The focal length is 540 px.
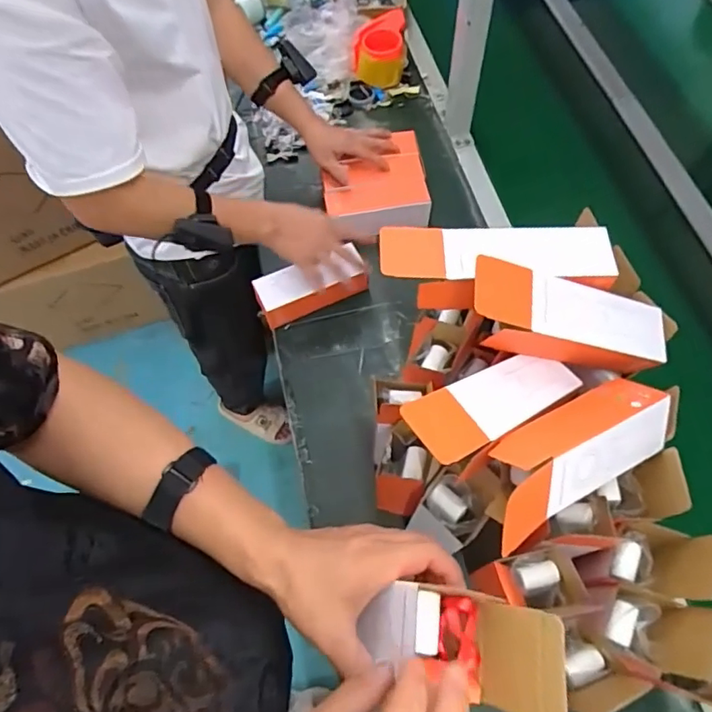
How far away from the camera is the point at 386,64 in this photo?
1.08m

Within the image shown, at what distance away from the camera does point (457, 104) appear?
40.66 inches

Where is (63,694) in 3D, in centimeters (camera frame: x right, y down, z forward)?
(-13.7, 15.8, 25.1)

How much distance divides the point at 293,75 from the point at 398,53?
0.29 m

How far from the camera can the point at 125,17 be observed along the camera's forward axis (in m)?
0.59

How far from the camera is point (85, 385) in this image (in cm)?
41.0

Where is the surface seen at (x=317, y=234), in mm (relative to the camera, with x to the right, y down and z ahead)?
(-57, -178, 786)

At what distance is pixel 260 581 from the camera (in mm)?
402

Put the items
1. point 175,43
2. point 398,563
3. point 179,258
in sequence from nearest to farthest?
point 398,563
point 175,43
point 179,258

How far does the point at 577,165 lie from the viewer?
1.24 m

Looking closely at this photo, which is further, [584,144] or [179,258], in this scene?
[584,144]

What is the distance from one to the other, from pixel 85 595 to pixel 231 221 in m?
0.52

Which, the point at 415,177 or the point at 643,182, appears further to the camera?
the point at 643,182

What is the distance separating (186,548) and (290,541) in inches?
3.13

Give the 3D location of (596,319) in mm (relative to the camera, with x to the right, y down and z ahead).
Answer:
(242, -37, 539)

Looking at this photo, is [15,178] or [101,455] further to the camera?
[15,178]

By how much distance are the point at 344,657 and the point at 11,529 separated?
228 millimetres

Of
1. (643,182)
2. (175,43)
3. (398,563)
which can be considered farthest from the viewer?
(643,182)

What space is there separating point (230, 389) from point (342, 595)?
3.403ft

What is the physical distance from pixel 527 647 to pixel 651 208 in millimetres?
1131

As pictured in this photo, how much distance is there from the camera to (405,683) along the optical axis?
29.6cm

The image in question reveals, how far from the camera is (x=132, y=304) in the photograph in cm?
162.2

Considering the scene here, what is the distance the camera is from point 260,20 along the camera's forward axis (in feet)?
3.99
